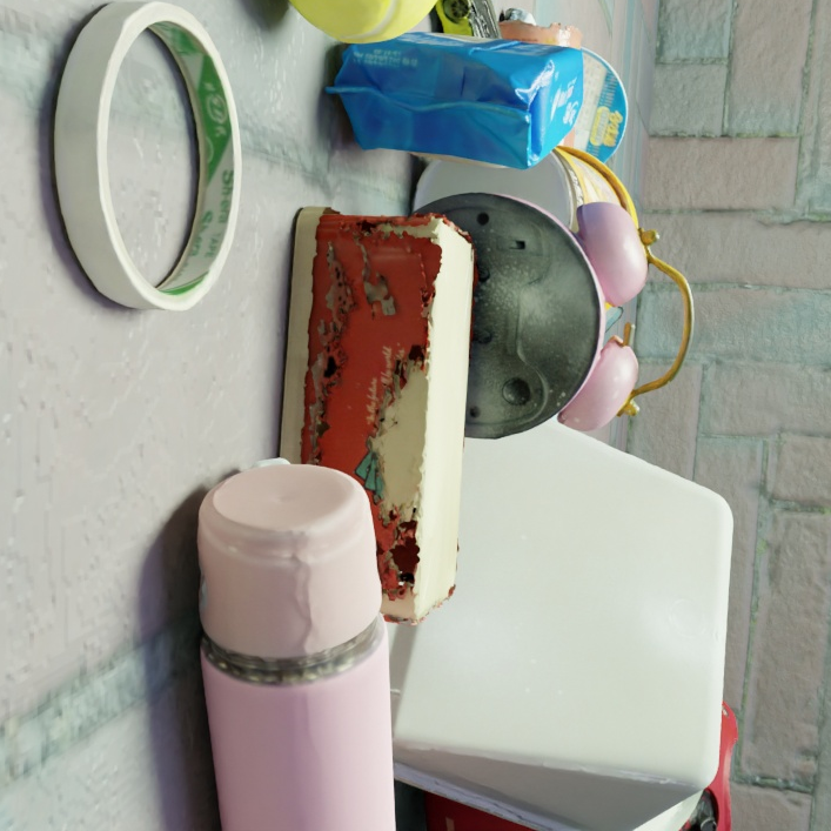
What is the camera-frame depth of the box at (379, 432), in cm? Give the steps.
Opposite edges: (407, 215), (386, 616)
Actual span across the line of sight ~ 17.3 cm
Span in pixels = sqrt((407 - 386)**2 + (616 - 215)**2) = 402 px
Focal length ~ 1080 px
Distance = focal length * actual span / span in pixels = 1080 * 17.3 / 402 = 46.5 cm
